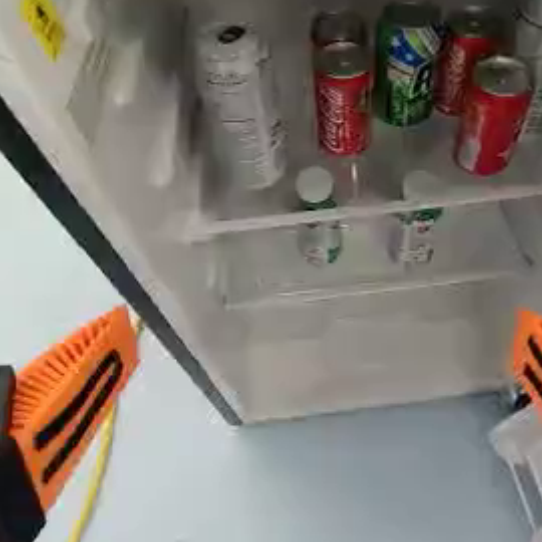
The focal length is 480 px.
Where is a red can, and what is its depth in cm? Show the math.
Position in the image: (498, 97)
Endpoints: (471, 171), (512, 59)
Span in the image = √((512 − 471)² + (171 − 59)²) = 119 px
True span ≈ 10.5 cm
Depth = focal length × true span / span in the image = 480 × 10.5 / 119 = 42.4 cm
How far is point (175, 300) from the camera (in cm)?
40.7
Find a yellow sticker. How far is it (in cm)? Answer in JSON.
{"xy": [39, 13], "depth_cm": 23.4}
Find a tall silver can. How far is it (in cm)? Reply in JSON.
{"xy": [235, 69], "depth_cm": 36.5}
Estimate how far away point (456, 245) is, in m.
0.621
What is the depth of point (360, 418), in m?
0.705
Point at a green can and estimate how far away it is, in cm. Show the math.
Position in the image: (410, 39)
Endpoints: (405, 125), (410, 1)
Span in the image = √((410 − 405)² + (125 − 1)²) = 124 px
True span ≈ 12.0 cm
Depth = focal length × true span / span in the image = 480 × 12.0 / 124 = 46.5 cm
